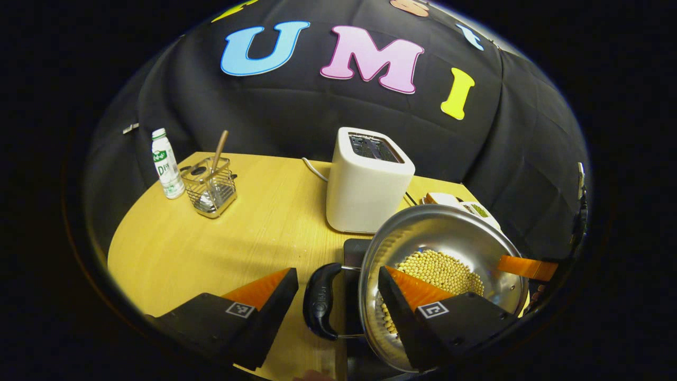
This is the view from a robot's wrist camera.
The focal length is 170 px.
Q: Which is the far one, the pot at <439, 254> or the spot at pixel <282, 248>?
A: the spot at pixel <282, 248>
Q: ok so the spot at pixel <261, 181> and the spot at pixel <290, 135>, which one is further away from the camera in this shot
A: the spot at pixel <290, 135>
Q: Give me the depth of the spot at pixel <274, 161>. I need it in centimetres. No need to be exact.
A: 53 cm
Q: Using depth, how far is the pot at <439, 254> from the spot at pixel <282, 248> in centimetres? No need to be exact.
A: 27 cm
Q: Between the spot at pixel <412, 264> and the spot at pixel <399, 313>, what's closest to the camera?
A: the spot at pixel <399, 313>
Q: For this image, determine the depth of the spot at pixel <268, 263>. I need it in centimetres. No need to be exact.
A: 24 cm
